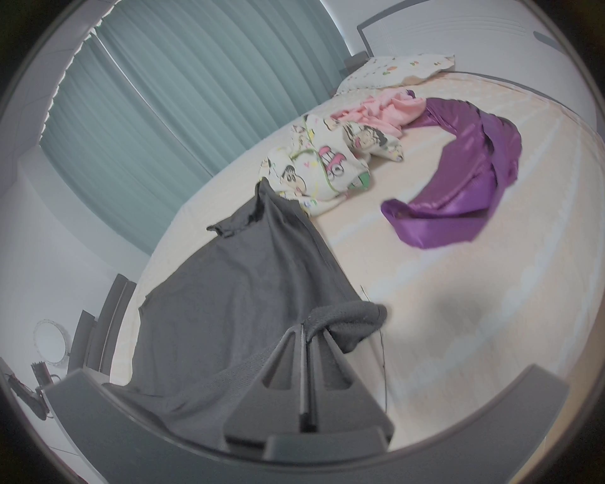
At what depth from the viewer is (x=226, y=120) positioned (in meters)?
1.126

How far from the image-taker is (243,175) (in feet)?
1.995

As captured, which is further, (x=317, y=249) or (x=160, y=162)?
(x=160, y=162)

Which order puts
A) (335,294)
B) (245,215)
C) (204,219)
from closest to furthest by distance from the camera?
(335,294) → (245,215) → (204,219)

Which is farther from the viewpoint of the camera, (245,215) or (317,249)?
(245,215)

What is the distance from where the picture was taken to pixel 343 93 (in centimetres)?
86.0

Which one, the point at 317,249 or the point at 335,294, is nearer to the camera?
the point at 335,294

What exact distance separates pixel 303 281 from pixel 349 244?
6.4 cm

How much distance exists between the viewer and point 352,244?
0.172m

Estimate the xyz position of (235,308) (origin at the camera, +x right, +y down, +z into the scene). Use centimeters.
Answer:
(-8.6, 8.5, 19.5)

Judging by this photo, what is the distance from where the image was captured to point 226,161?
137.2 centimetres

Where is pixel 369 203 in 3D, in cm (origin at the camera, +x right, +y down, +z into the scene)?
(8.5, -5.0, 19.5)

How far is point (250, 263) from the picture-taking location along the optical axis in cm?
23.2

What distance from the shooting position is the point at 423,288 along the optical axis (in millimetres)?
112

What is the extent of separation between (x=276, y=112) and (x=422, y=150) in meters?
1.451

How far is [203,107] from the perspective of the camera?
997mm

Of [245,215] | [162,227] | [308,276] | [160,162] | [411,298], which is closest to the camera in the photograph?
[411,298]

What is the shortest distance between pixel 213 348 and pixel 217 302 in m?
0.068

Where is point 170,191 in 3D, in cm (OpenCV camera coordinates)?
(-143.5, -56.0, 143.1)

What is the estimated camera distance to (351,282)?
0.486 ft

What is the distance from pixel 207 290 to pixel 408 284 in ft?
0.942

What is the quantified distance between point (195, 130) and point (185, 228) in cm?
112.9

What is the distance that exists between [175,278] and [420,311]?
1.570ft
